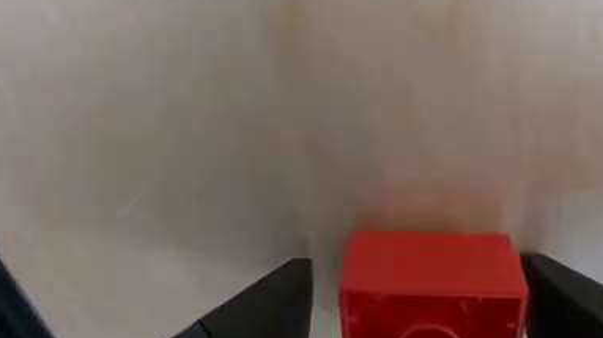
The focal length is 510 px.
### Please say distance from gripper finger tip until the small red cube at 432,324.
approx. 2.4 cm

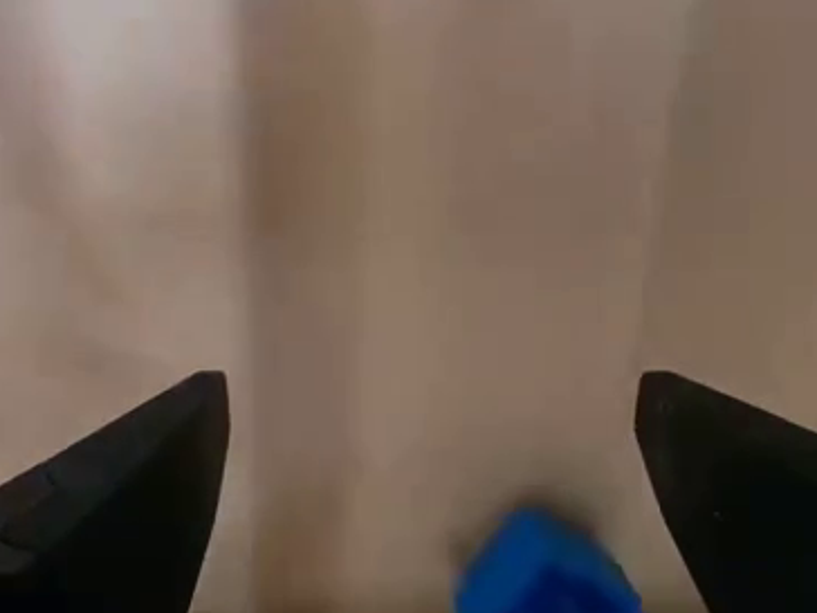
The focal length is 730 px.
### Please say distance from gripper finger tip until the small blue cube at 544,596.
approx. 9.0 cm

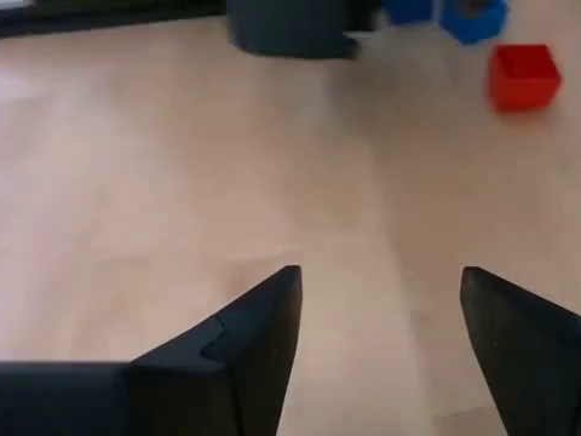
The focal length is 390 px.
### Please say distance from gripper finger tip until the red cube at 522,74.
approx. 16.8 cm

